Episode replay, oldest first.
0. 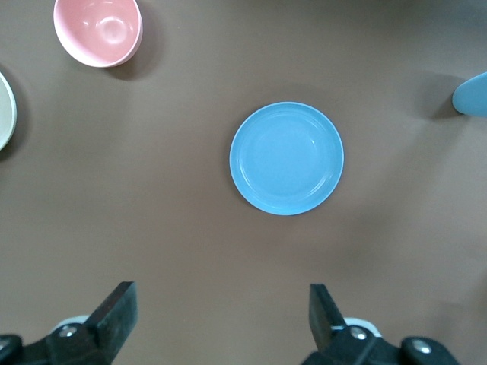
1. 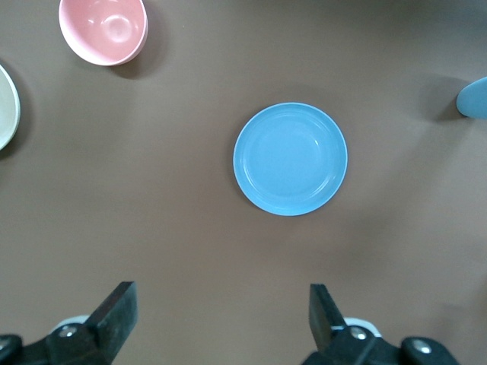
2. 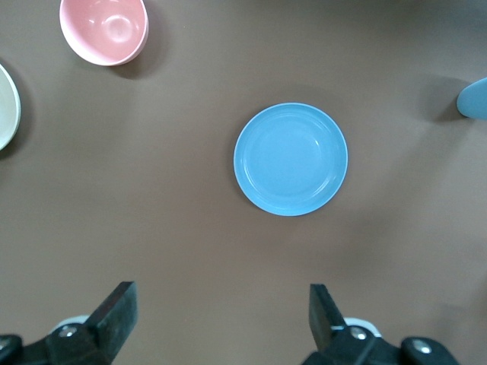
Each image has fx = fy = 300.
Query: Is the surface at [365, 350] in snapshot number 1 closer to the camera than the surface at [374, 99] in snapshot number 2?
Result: yes
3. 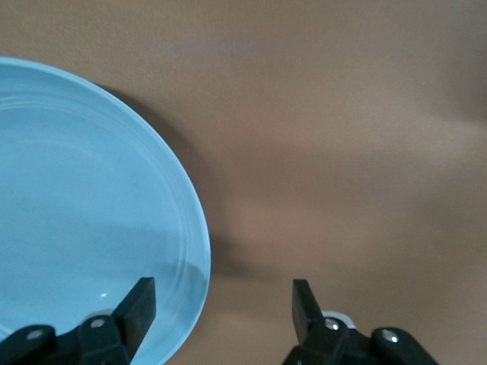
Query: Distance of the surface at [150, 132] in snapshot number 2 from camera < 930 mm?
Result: yes
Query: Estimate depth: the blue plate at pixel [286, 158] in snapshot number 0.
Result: 533 mm
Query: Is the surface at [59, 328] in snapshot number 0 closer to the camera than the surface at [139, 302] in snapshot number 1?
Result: yes
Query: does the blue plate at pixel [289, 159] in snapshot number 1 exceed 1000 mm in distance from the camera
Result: no
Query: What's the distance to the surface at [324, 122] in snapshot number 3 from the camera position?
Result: 169 mm
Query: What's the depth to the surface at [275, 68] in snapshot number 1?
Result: 511 mm
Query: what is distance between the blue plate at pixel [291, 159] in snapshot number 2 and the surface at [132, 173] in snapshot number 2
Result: 295 mm
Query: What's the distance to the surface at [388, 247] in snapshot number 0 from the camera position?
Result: 562 mm
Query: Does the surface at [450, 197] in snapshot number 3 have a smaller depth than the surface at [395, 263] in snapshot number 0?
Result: yes
